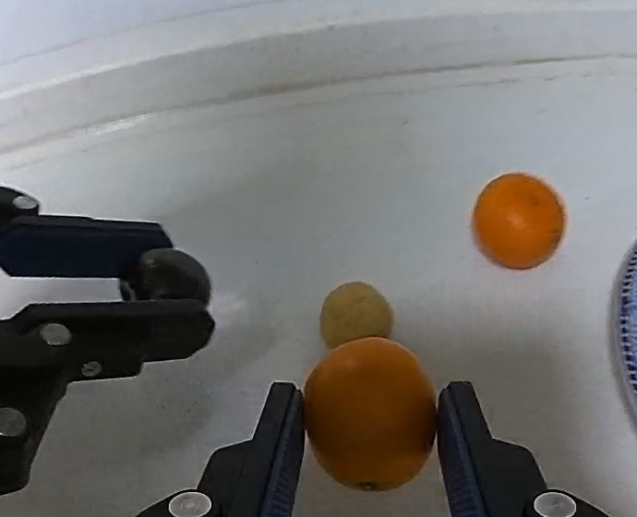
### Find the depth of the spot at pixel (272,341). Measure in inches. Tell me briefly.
The spot at pixel (272,341) is at a depth of 8.7in.

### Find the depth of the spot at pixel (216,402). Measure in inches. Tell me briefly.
The spot at pixel (216,402) is at a depth of 8.0in.

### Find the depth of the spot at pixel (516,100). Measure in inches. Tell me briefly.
The spot at pixel (516,100) is at a depth of 13.6in.

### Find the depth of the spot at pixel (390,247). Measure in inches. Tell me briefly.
The spot at pixel (390,247) is at a depth of 10.0in.

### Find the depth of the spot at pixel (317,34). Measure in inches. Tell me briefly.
The spot at pixel (317,34) is at a depth of 14.1in.

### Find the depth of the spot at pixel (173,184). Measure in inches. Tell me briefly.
The spot at pixel (173,184) is at a depth of 12.3in.

